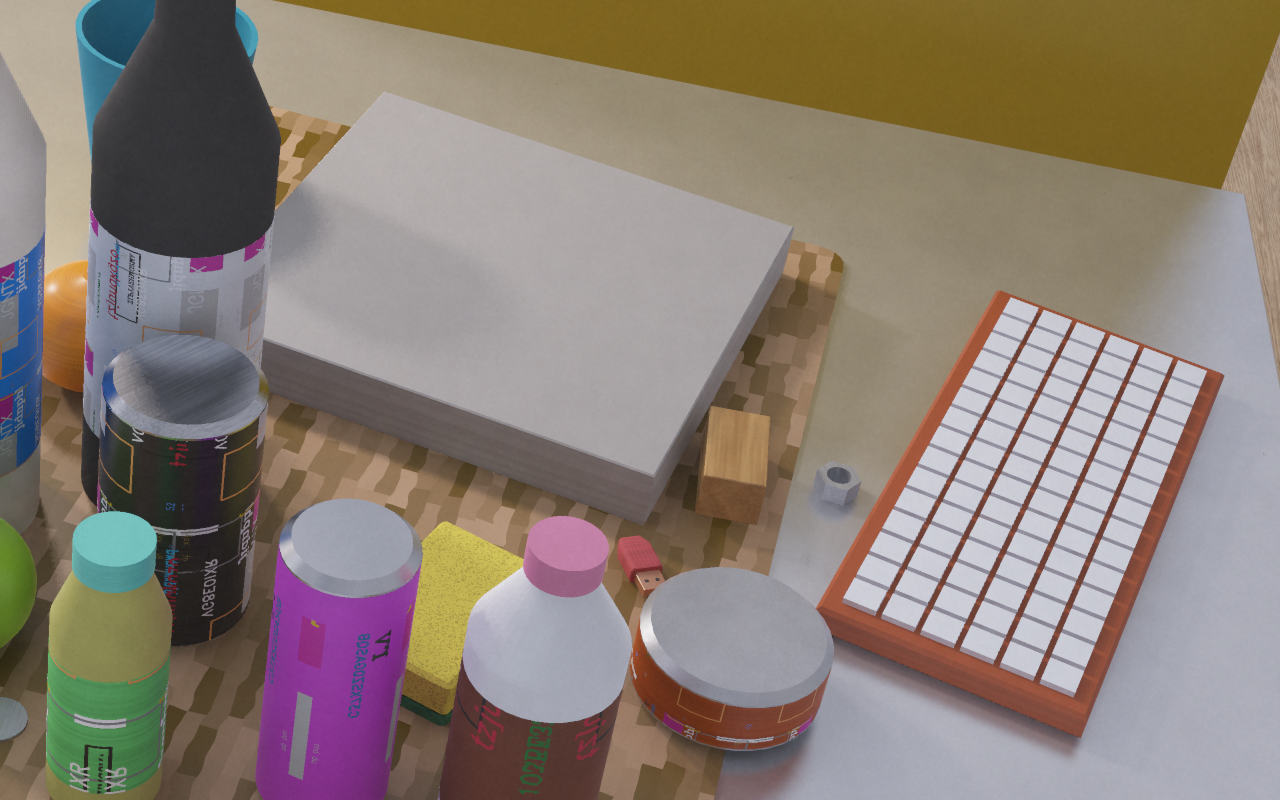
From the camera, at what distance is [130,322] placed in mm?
1008

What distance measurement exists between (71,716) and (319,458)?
0.818ft

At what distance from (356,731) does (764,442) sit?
1.015ft

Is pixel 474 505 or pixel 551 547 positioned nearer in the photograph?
pixel 551 547

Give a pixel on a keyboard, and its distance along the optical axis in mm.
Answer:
(1025, 512), 1166 mm

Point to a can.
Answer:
[731,658]

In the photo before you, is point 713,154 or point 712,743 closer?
point 712,743

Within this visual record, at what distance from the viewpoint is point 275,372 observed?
1.155 meters

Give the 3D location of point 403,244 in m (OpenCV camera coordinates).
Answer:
(-0.120, -0.079, 1.226)

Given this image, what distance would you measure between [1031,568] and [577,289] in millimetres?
268

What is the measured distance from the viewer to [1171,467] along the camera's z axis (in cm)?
122.0

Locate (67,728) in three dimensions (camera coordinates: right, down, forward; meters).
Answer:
(-0.217, 0.124, 0.915)

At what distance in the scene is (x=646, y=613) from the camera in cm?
103.8

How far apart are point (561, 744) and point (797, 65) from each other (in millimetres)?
750

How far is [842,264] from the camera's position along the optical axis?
4.382ft

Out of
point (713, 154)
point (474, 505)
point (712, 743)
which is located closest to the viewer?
point (712, 743)

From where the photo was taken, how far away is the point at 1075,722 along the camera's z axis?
1.068 metres

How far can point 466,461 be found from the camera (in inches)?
45.15

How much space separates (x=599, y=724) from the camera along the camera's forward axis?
91.1cm
